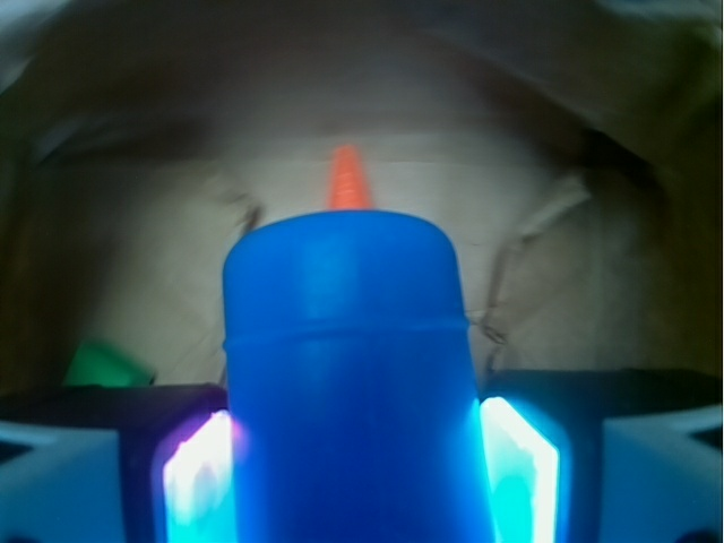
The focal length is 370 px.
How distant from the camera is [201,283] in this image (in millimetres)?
160

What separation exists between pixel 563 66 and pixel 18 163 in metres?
0.208

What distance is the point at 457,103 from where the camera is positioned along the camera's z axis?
150 mm

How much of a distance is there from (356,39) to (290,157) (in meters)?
0.054

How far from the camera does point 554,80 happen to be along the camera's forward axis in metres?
0.107

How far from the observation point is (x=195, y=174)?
159 millimetres

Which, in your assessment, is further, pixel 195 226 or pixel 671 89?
pixel 195 226

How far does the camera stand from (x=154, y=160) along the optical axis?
158 millimetres

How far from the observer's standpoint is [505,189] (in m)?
0.160

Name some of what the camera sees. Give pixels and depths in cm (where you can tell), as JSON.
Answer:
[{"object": "green block", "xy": [103, 364], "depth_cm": 15.7}, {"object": "blue bottle", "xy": [345, 385]}, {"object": "orange carrot", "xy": [345, 181]}, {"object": "brown bag", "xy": [136, 227], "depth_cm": 15.9}]

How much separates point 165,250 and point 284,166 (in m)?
0.063

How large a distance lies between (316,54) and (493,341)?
133 mm

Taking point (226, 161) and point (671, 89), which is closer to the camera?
point (671, 89)

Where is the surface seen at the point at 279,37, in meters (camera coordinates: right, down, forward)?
(-0.022, -0.081, 0.123)

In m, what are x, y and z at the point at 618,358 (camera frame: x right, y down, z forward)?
(0.119, 0.035, 0.155)

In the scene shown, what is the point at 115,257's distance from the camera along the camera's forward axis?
159mm

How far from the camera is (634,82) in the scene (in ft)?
0.303
